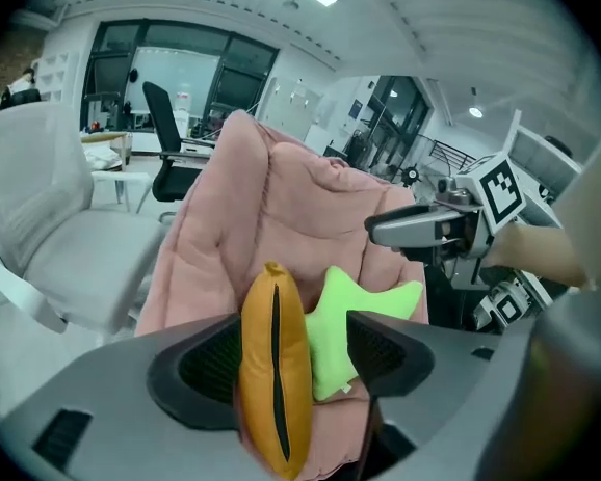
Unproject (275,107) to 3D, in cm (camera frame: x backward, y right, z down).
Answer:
(-214.4, -41.1, -224.9)

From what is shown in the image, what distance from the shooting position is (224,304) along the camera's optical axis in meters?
0.236

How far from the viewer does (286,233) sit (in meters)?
0.413

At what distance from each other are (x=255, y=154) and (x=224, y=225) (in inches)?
6.97

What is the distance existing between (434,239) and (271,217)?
1.095 ft

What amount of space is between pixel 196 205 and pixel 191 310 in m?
0.168

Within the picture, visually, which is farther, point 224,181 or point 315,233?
point 315,233

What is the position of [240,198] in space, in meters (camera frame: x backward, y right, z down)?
(-0.294, -0.119, -0.083)

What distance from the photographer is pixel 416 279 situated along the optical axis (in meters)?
0.388

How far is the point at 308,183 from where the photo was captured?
0.383 meters

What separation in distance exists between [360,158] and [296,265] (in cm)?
437.4

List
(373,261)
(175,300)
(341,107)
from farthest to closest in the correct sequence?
1. (341,107)
2. (373,261)
3. (175,300)

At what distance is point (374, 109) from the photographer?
139.64 inches

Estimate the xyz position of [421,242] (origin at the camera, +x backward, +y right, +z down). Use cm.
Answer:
(-16.2, 14.5, 0.3)

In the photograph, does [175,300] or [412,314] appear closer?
[175,300]

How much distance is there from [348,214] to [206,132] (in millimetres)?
3425

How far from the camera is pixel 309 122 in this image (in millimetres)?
2541

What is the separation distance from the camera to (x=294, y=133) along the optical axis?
2.586 meters

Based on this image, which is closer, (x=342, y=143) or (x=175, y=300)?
(x=175, y=300)

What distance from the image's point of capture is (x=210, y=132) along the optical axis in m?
2.427

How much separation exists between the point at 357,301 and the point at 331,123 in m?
3.981

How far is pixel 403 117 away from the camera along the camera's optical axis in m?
4.094

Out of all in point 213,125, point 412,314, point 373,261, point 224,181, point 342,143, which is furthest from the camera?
point 342,143
